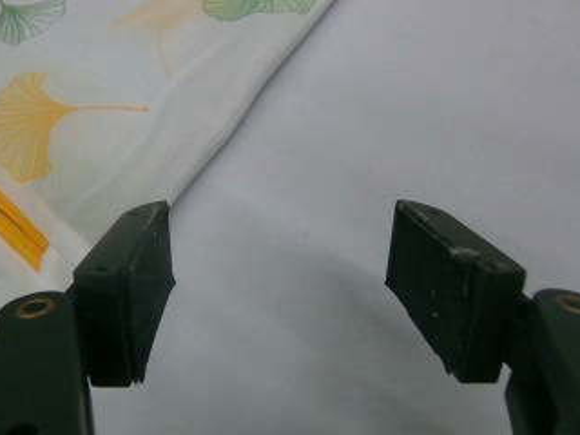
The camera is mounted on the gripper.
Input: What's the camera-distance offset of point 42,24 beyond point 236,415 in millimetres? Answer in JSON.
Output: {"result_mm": 80}
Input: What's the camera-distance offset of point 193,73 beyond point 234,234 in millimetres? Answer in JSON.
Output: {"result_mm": 33}
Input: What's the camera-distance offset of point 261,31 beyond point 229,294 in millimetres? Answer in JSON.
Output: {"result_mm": 49}
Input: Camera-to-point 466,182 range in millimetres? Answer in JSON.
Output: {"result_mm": 152}
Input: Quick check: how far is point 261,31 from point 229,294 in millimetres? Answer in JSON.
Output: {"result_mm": 125}
